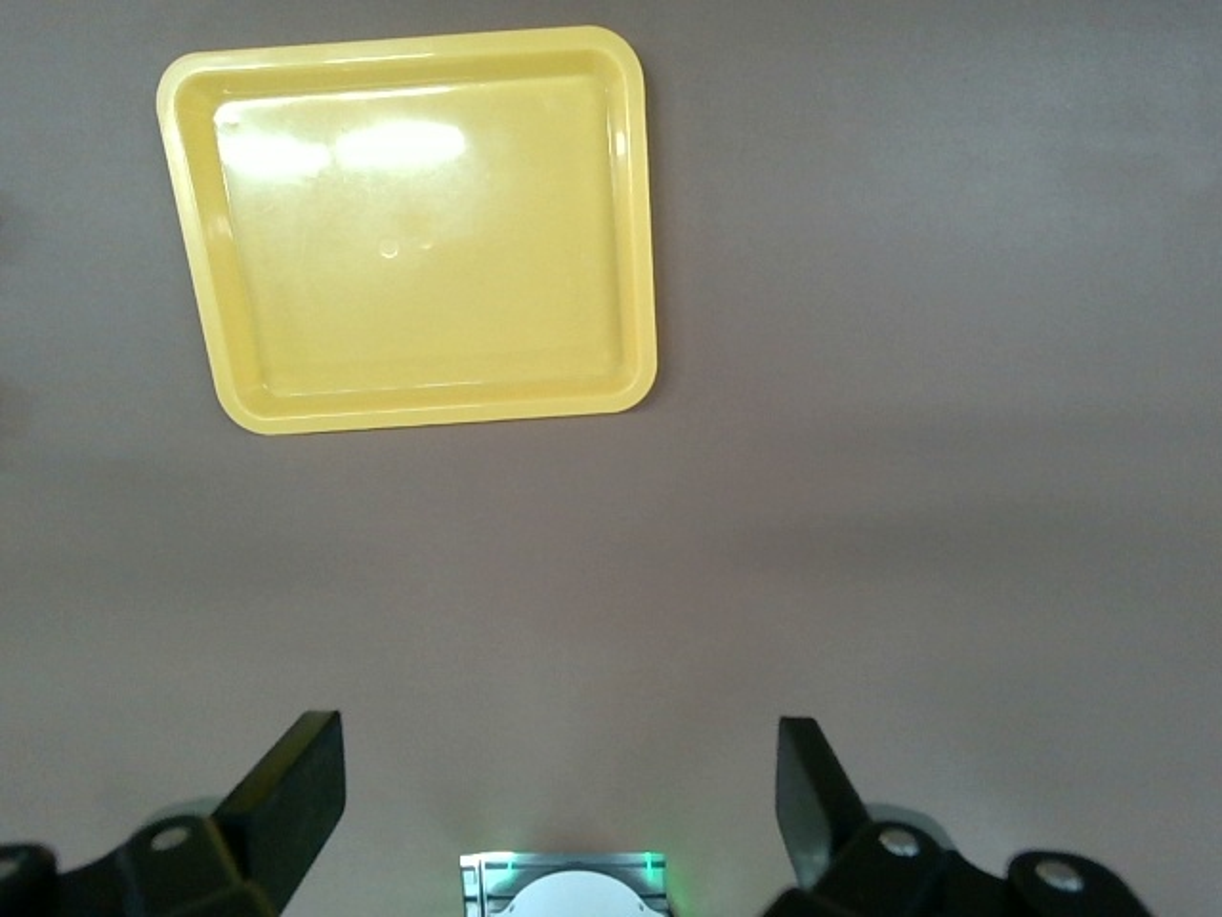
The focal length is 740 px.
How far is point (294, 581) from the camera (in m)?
0.629
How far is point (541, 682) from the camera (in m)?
0.656
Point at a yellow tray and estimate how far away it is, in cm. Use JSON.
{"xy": [413, 214], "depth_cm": 54.9}
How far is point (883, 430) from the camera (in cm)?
59.6
